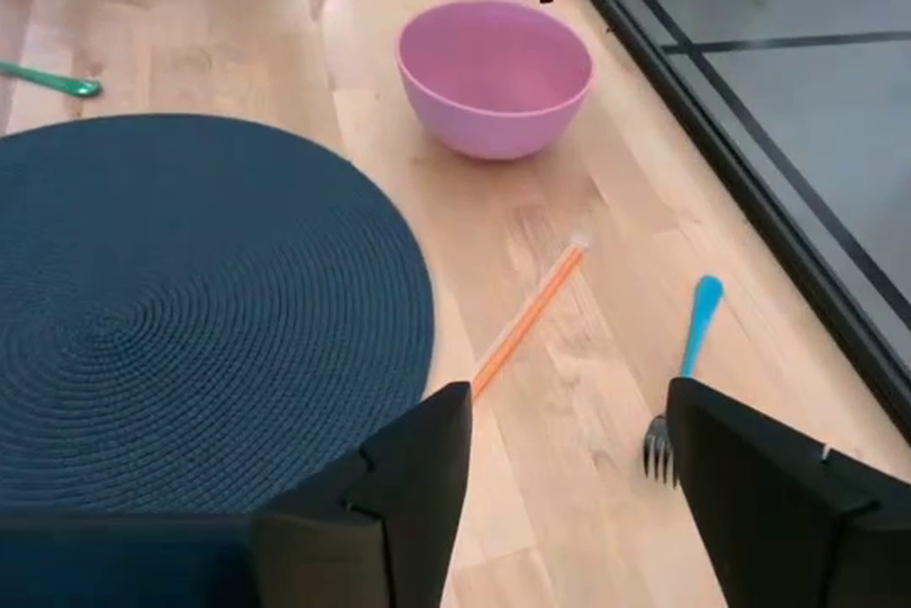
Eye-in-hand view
From the fingertips, the distance to the thin orange straw at (x=527, y=318) comes to 26 centimetres.
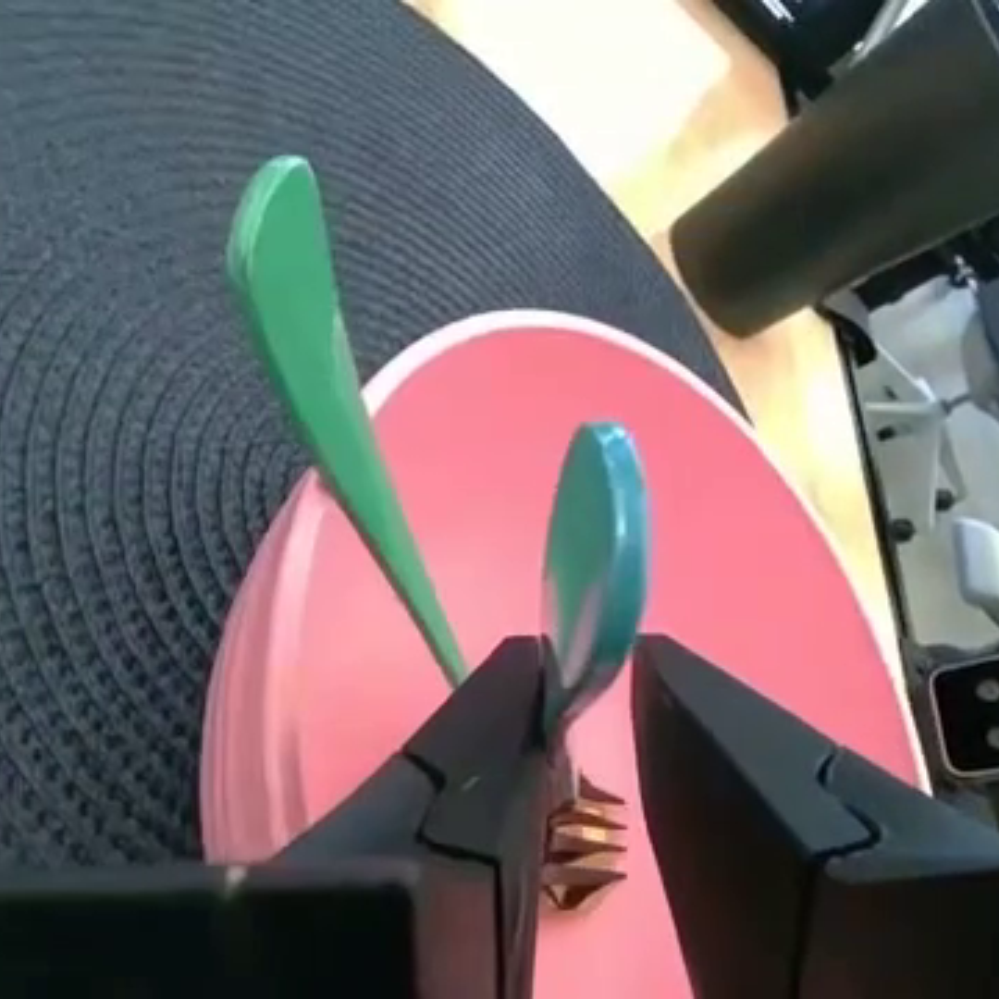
From the fingertips, the distance to the pink bowl at (x=770, y=595) comes to 11 centimetres.
